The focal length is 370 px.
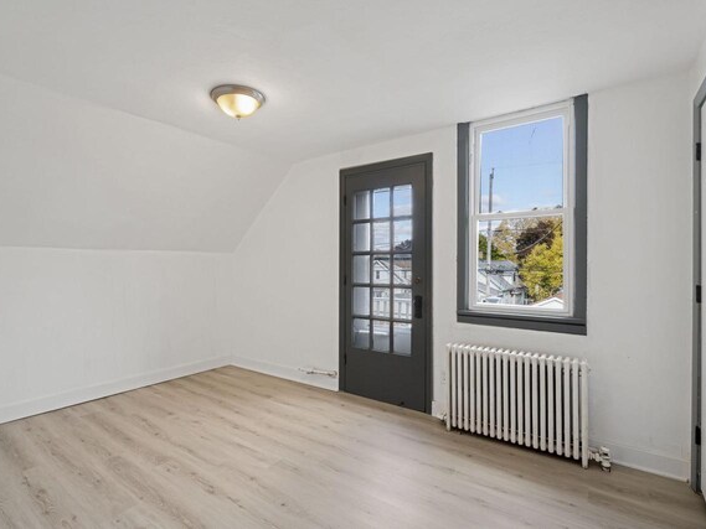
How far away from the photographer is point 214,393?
155 inches

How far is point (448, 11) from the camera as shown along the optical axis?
5.75ft

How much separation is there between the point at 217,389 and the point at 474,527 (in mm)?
3006

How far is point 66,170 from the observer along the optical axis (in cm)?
303

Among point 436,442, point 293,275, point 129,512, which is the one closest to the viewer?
point 129,512

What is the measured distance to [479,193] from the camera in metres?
3.17

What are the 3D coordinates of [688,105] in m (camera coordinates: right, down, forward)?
(2.08, -0.98, 2.27)

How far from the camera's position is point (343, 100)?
2.73 m

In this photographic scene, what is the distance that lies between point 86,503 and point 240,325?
292cm

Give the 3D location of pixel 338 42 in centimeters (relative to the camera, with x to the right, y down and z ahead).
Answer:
(-8, -120, 202)

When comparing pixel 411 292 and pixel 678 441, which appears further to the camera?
pixel 411 292

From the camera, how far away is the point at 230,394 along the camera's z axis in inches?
154

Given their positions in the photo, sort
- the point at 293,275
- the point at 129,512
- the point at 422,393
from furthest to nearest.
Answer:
the point at 293,275
the point at 422,393
the point at 129,512

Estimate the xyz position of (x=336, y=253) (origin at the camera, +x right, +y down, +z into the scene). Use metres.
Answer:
(-0.17, -0.12, 3.98)

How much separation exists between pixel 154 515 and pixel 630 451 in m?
2.94

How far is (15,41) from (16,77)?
483mm

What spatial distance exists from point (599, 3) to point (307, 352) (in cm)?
376

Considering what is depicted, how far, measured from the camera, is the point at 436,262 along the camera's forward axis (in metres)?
3.31

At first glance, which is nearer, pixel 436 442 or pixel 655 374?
pixel 655 374

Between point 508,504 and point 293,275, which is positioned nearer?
point 508,504

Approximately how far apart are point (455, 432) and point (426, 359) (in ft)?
2.11

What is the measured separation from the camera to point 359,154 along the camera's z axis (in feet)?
12.5

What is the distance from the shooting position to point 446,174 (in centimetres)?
325
